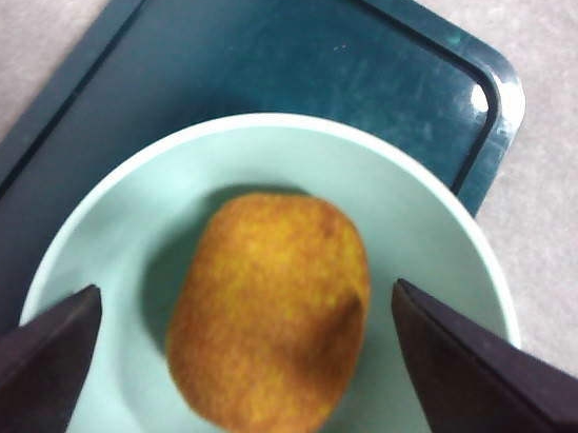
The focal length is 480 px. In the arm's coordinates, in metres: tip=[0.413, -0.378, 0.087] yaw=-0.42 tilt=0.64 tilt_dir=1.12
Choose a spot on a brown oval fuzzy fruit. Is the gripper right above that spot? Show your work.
Brown oval fuzzy fruit: at (270, 310)
Going straight down, the gripper lands at: (252, 296)
Error right in the image: about 0.005 m
Error up in the image: about -0.003 m
Image right, in the arm's axes = (cos(yaw), sin(yaw)) = (cos(-0.42), sin(-0.42)) = (0.913, -0.408)
Image up, in the arm's axes = (-sin(yaw), cos(yaw)) = (0.408, 0.913)
Move = error right * image right + error up * image up = 0.005 * (0.913, -0.408) + (-0.003) * (0.408, 0.913) = (0.003, -0.005) m
Target = tip + move = (0.413, -0.378) + (0.003, -0.005) = (0.416, -0.383) m
Distance to move = sqrt(0.003^2 + (-0.005)^2) = 0.006 m
Lined up (within 0.02 m)? 0.006 < 0.02, so yes
